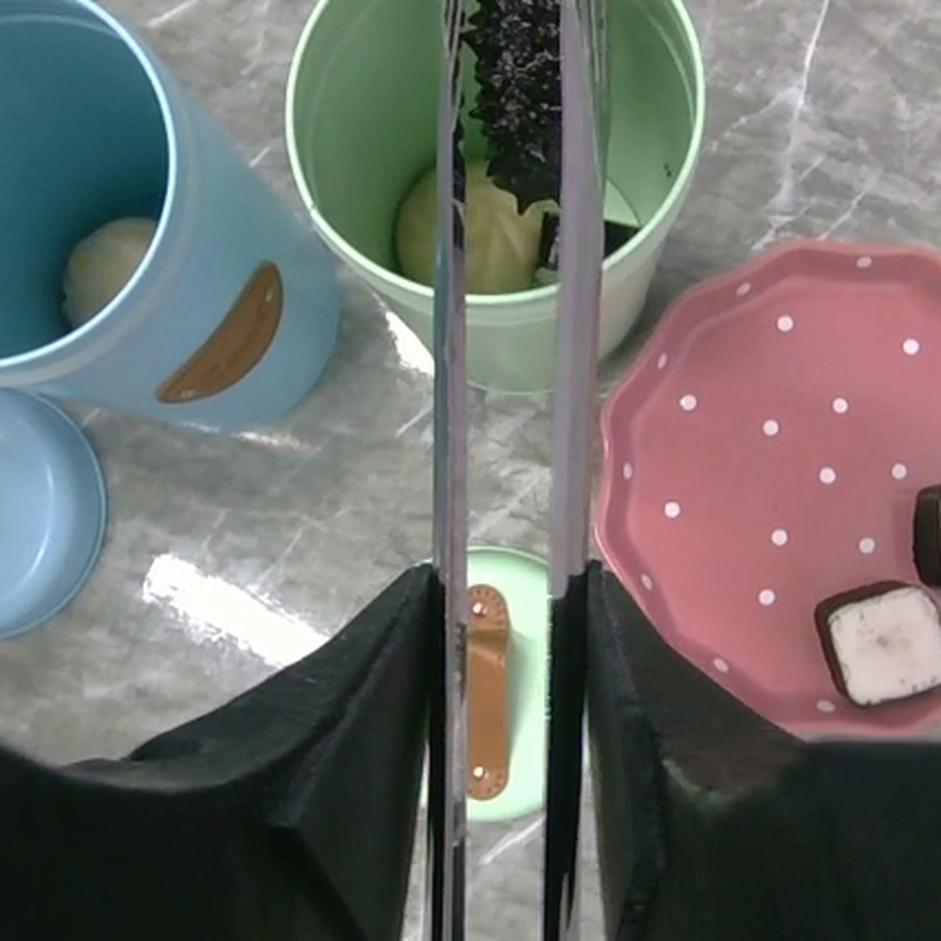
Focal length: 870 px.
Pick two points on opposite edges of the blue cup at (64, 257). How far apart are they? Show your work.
Actual span ≈ 10.1 cm
Endpoints: (39, 393), (110, 17)
Span in the image = √((110 - 39)² + (393 - 17)²) = 383 px
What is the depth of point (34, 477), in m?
0.349
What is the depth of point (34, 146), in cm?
28.5
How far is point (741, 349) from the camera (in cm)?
35.5
